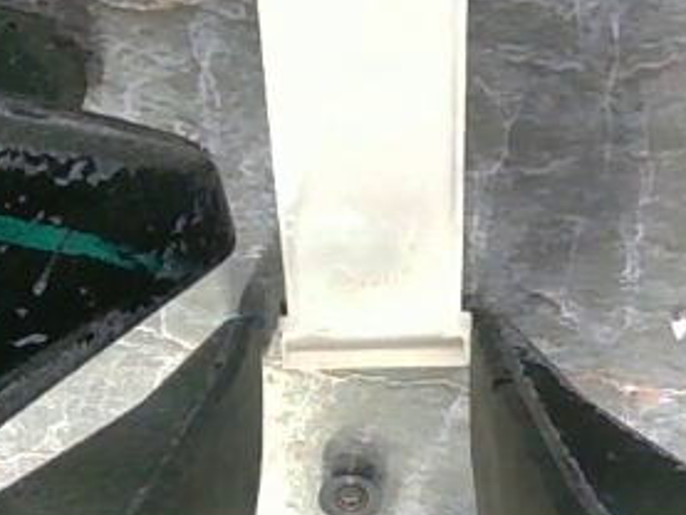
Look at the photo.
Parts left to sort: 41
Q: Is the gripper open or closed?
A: Partly open
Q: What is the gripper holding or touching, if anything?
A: A flat white plastic piece
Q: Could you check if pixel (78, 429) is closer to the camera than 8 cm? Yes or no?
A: no
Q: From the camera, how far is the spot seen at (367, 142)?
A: Roughly 13.2 cm from the viewpoint.
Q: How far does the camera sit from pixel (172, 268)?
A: 10.1 cm or so.
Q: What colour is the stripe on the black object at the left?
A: The stripe is green, leaning towards teal.
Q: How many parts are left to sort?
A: 41 parts
